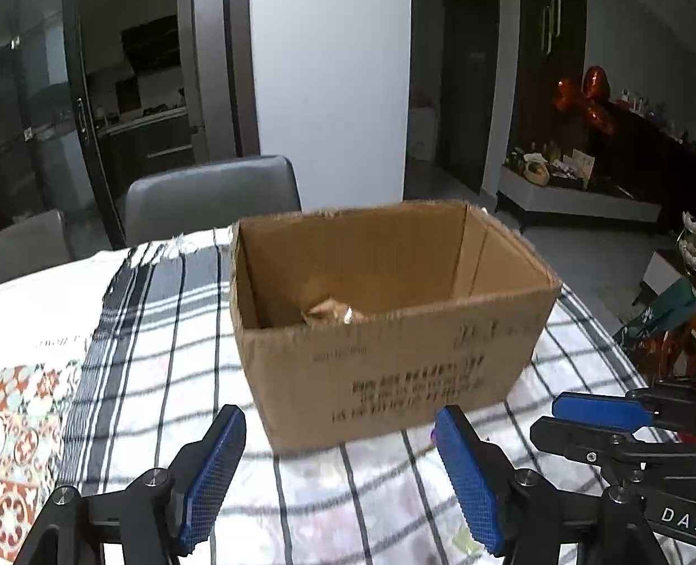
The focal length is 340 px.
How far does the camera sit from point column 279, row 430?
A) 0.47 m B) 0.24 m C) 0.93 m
B
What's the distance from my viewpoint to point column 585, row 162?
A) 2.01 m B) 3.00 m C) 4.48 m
A
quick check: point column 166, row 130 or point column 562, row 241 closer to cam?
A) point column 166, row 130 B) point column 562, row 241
B
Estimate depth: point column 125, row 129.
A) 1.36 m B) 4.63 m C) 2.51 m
C
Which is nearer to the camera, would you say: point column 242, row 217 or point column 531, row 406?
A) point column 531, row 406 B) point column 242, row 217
A
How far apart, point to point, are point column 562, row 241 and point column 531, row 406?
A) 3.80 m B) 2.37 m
B
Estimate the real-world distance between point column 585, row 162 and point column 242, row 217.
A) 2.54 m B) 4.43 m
A
